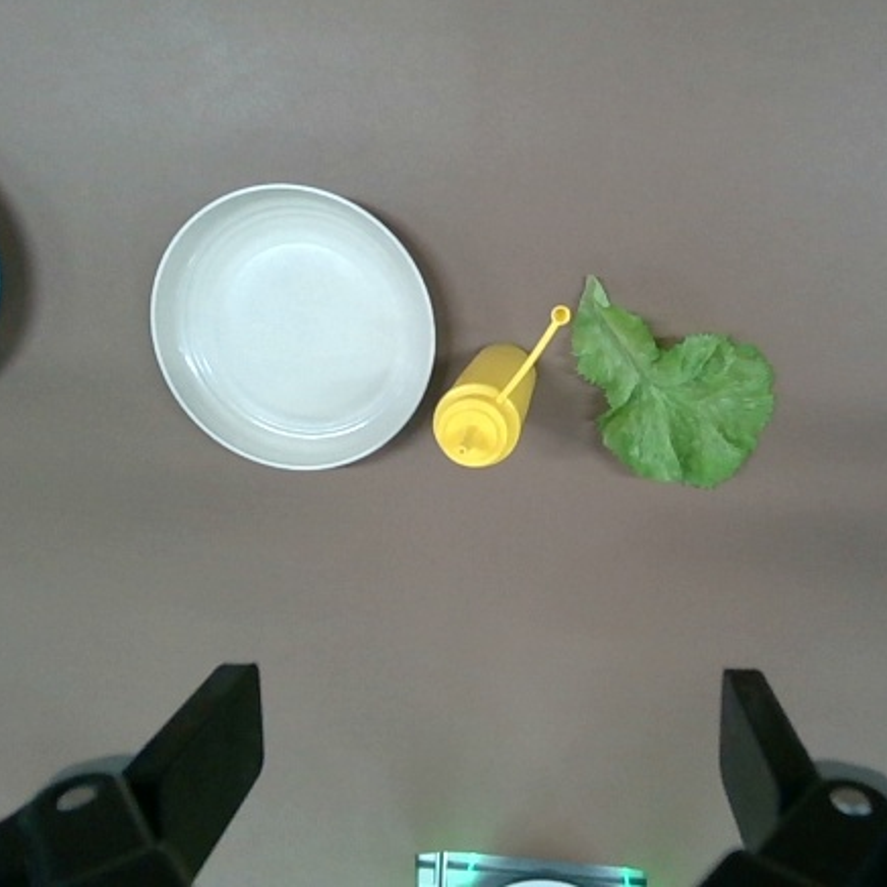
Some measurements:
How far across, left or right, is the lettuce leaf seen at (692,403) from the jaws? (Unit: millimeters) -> For the lettuce leaf seen at (692,403): 113 mm to the right.
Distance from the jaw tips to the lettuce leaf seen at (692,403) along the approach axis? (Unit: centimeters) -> Close to 38.4 cm.
